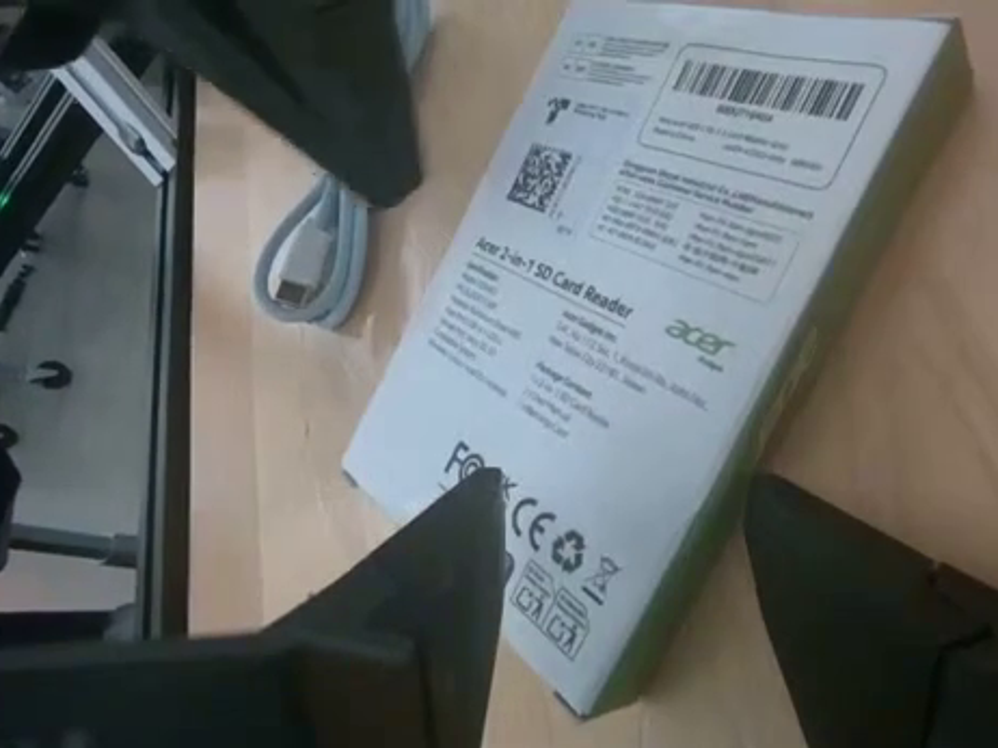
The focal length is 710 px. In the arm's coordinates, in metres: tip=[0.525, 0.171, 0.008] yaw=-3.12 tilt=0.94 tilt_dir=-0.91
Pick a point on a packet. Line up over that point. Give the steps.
Packet: at (614, 647)
Where the gripper would land: (657, 509)
Gap right in the picture ≈ -0.009 m
Gap up in the picture ≈ -0.021 m
Picture right, in the arm's axes = (cos(yaw), sin(yaw)) = (cos(-3.12), sin(-3.12)) = (-1.000, -0.022)
Picture up, in the arm's axes = (-sin(yaw), cos(yaw)) = (0.022, -1.000)
Move = gap right × picture right + gap up × picture up = -0.009 × (-1.000, -0.022) + (-0.021) × (0.022, -1.000) = (0.009, 0.021) m
Goal = tip + move = (0.525, 0.171) + (0.009, 0.021) = (0.534, 0.192) m
Length of the move = √(0.009² + 0.021²) = 0.023 m
Already lined up (within 0.02 m)? 0.023 ≥ 0.02, so no
